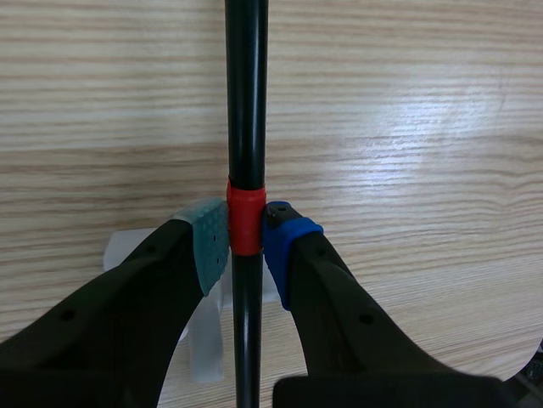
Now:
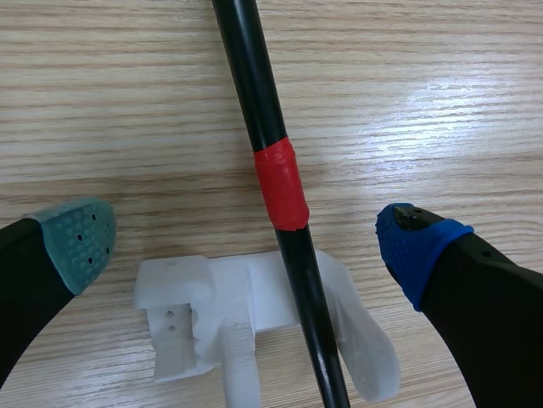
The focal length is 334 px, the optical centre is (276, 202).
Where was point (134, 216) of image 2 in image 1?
[106, 187]
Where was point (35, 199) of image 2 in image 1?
[8, 168]
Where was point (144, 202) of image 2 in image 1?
[116, 174]
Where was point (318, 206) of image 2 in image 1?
[285, 181]
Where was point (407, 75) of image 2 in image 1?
[360, 57]
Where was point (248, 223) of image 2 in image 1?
hidden
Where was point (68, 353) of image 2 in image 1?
hidden
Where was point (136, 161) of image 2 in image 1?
[107, 133]
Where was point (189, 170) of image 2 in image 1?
[159, 143]
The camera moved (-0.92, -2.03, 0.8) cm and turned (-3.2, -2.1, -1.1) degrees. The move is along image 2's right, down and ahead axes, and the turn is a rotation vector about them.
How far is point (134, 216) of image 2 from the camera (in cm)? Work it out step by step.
Match in image 1: (106, 187)
Lens distortion: small
Corrected for the turn = (106, 187) rotated by (3.2, 2.1, 1.1) degrees = (121, 166)
Disparity in y = 166 − 216 = -50 px
Pixels from centre = 166 − 202 = -36 px
Depth = (focal length × move down − pixels from centre × move ahead) / disparity = (334 × (-2.03) − (-36) × 0.8) / (-50) = (-678.02 − (-28.8)) / (-50) = -649.22 / (-50) = 13.0 cm
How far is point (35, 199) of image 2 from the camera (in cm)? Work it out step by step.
Match in image 1: (8, 168)
Lens distortion: small
Corrected for the turn = (8, 168) rotated by (3.2, 2.1, 1.1) degrees = (26, 145)
Disparity in y = 145 − 199 = -54 px
Pixels from centre = 145 − 202 = -57 px
Depth = (focal length × move down − pixels from centre × move ahead) / disparity = (334 × (-2.03) − (-57) × 0.8) / (-54) = (-678.02 − (-45.6)) / (-54) = -632.42 / (-54) = 11.7 cm
